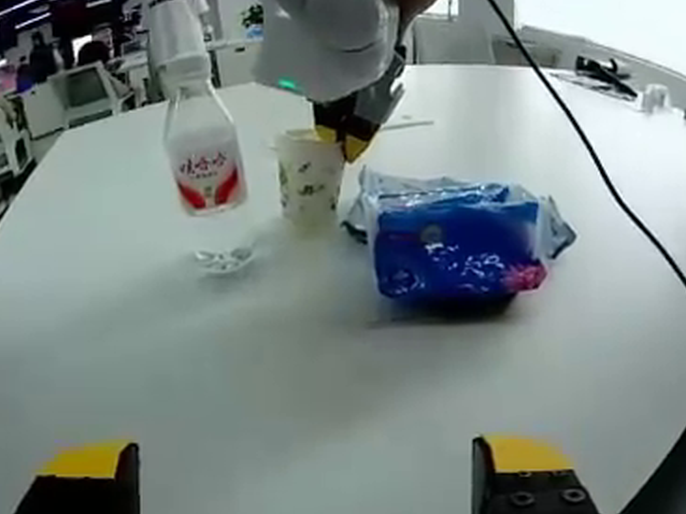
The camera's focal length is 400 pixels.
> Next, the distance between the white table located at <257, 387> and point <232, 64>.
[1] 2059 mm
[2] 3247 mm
2
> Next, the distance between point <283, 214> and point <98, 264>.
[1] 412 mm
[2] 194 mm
2
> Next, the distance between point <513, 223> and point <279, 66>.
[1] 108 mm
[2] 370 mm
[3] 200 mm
3
